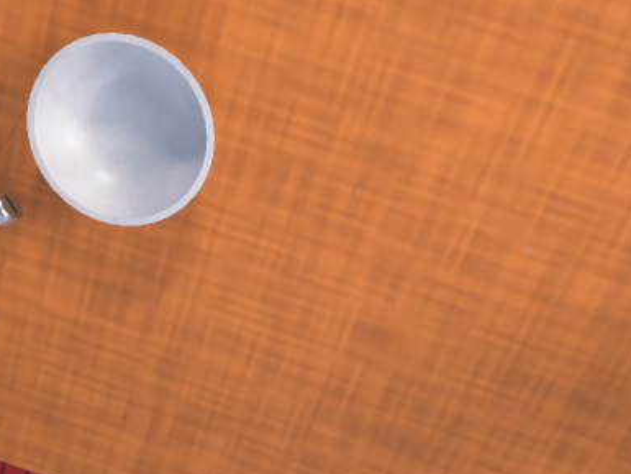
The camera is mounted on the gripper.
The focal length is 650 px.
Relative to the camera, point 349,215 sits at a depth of 28.6cm.
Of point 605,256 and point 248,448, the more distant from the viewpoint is point 248,448.
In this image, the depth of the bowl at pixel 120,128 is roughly 27.5cm.
